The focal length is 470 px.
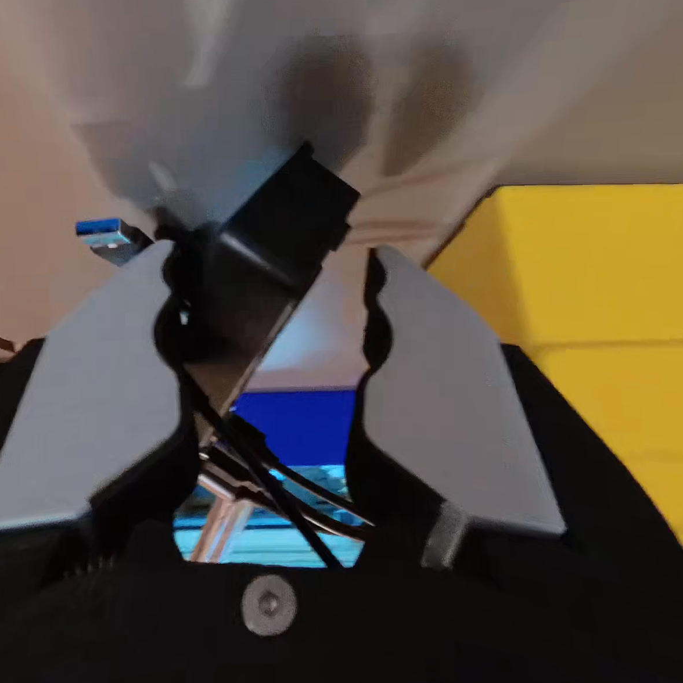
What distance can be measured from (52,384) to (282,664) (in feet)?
0.190

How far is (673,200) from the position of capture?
5.89 inches

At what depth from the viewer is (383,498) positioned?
7.7cm

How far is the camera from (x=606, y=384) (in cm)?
12.3

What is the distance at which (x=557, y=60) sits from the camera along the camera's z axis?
0.332 ft

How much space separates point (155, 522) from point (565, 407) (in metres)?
0.067

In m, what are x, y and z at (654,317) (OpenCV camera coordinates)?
(0.078, -0.008, 0.133)

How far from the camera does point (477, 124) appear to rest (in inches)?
4.68

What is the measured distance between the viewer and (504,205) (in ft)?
0.461

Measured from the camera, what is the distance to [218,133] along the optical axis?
0.110 meters

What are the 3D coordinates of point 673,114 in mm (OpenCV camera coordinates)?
(82, -58, 124)

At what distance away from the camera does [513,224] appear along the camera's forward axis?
0.138 meters

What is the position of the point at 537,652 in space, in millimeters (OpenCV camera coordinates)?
(19, 30, 54)

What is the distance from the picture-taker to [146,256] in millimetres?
112

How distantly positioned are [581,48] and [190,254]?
125mm
